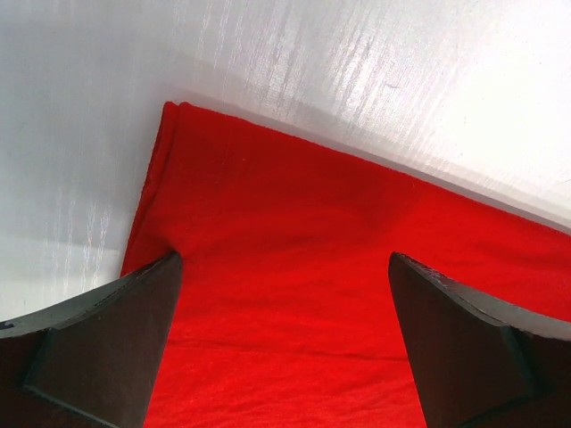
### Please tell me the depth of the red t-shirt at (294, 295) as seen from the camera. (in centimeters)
18.1 cm

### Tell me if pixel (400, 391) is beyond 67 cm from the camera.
No

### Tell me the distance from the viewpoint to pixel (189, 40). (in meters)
0.105 m

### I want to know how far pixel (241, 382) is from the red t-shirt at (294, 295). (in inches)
3.4 in

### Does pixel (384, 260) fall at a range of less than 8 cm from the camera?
No

